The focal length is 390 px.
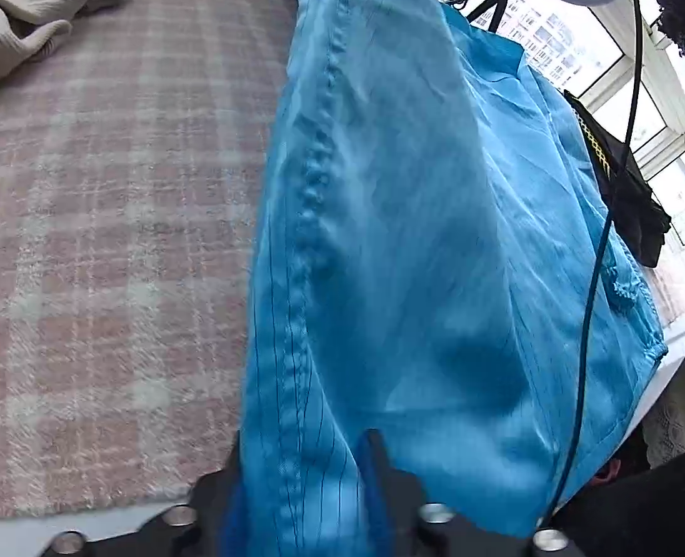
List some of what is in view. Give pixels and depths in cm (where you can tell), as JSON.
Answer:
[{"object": "plaid blanket", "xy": [35, 242], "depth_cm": 11.7}, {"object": "blue garment", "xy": [429, 267]}]

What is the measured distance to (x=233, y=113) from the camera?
0.205 metres

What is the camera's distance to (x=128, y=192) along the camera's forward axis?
148 mm

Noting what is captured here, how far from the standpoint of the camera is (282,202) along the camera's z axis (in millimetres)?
104

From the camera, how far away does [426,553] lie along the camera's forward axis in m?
0.062

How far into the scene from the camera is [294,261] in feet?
0.333

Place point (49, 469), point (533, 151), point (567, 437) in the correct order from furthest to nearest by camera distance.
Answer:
point (533, 151)
point (567, 437)
point (49, 469)

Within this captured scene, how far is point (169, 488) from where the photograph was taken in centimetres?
10.0

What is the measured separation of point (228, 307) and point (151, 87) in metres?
0.152

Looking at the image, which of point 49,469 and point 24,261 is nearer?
point 49,469

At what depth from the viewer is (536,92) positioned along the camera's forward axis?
48.5 centimetres

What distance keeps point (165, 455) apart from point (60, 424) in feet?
0.121

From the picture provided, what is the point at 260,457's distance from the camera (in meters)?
0.087

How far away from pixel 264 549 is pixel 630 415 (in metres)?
0.332

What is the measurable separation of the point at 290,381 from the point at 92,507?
0.077m

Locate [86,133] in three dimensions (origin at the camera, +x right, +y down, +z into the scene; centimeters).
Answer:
(-12.4, -7.9, 15.4)

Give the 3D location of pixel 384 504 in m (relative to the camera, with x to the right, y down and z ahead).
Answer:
(0.010, 0.051, 0.078)

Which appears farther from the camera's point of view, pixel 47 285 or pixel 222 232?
pixel 222 232
